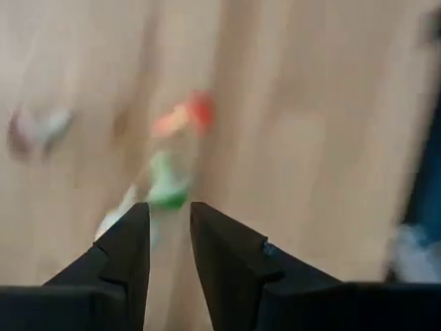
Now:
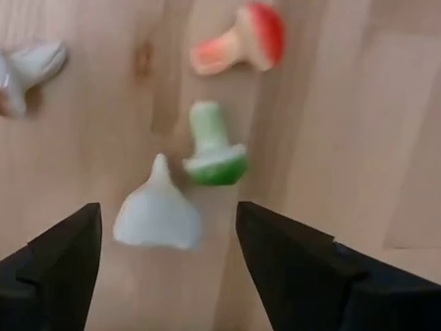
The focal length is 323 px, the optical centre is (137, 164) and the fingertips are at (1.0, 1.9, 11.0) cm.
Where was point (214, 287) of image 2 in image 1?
[167, 292]
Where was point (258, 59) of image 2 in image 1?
[196, 129]
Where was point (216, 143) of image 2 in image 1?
[168, 179]
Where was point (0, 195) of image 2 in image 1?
[17, 217]
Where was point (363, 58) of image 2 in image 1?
[270, 129]
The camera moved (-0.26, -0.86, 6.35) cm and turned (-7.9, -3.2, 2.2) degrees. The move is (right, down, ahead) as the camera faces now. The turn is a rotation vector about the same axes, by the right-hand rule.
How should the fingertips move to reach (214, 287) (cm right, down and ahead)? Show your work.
Match in image 1: (167, 292)
Lens distortion: small
With the camera's turn undone = (167, 292) rotated by (7.9, 3.2, -2.2) degrees = (188, 242)
Disparity in y = 242 − 287 = -45 px
Pixels from centre = 242 − 164 = 78 px
Depth = (focal length × move down − pixels from centre × move ahead) ÷ disparity = (323 × (-0.86) − 78 × 6.35) ÷ (-45) = (-277.78 − 495.3) ÷ (-45) = -773.08 ÷ (-45) = 17.2 cm
Right of the camera = (x − centre x) × depth ÷ focal length = (214 − 137) × 17.2 ÷ 323 = 4.1 cm
Down from the camera = (y − centre y) × depth ÷ focal length = (287 − 164) × 17.2 ÷ 323 = 6.5 cm
Offset = (right, down, depth) − fingertips = (4.1, 6.5, 17.2) − (1.0, 1.9, 11.0) = (3.1, 4.6, 6.2) cm
Between the fingers? no
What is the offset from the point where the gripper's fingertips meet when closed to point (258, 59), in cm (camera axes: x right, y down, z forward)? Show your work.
Match in image 1: (196, 129)
Lens distortion: small
With the camera's turn undone = (196, 129) rotated by (7.9, 3.2, -2.2) degrees = (214, 80)
Disparity in x = 214 − 258 = -44 px
Pixels from centre = 214 − 137 = 77 px
Depth = (focal length × move right − pixels from centre × move ahead) ÷ disparity = (323 × (-0.26) − 77 × 6.35) ÷ (-44) = (-83.98 − 488.95) ÷ (-44) = -572.93 ÷ (-44) = 13.0 cm
Right of the camera = (x − centre x) × depth ÷ focal length = (258 − 137) × 13.0 ÷ 323 = 4.9 cm
Down from the camera = (y − centre y) × depth ÷ focal length = (59 − 164) × 13.0 ÷ 323 = -4.2 cm
Offset = (right, down, depth) − fingertips = (4.9, -4.2, 13.0) − (1.0, 1.9, 11.0) = (3.9, -6.1, 2.0) cm
Between the fingers? no
